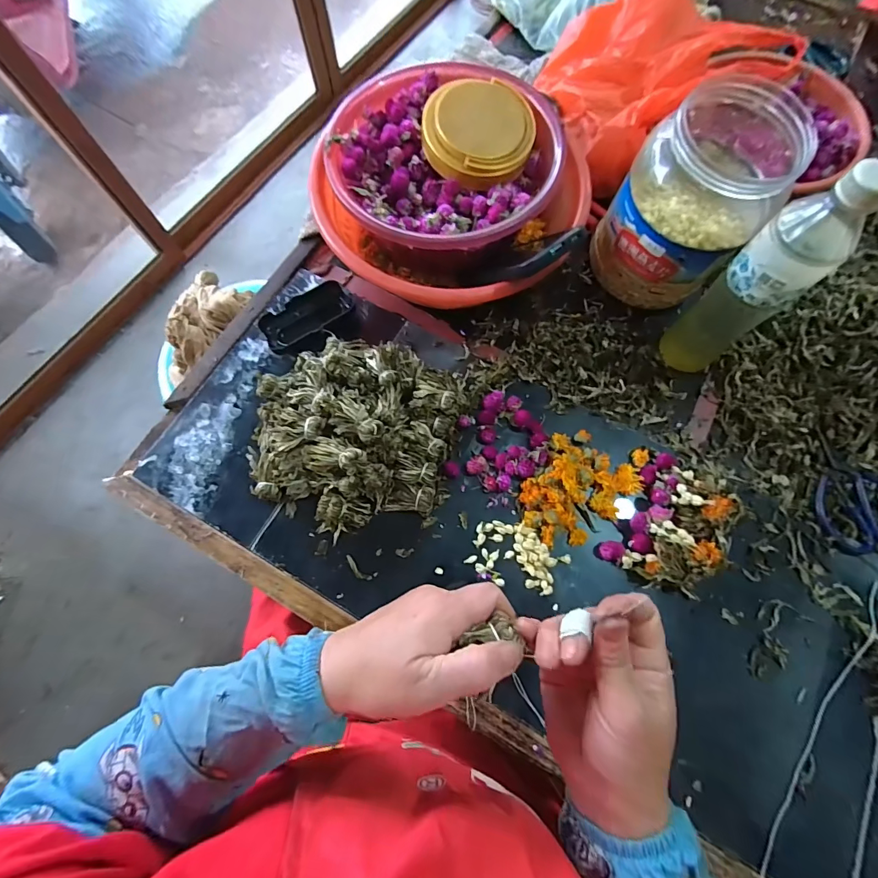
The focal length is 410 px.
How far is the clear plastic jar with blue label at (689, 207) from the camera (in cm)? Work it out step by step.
Opposite edges: (599, 283), (795, 95)
Actual size ~ 29.5 cm
Size in the image = sqrt((795 - 599)**2 + (283 - 95)**2) = 272 px
Distance from the camera = focal length * actual size / size in the image = 410 * 29.5 / 272 = 44.5 cm
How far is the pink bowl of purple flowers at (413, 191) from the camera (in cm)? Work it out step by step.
Opposite edges: (322, 154), (565, 154)
Actual size ~ 27.8 cm
Size in the image = 565 - 322 = 243 px
Distance from the camera = focal length * actual size / size in the image = 410 * 27.8 / 243 = 46.9 cm
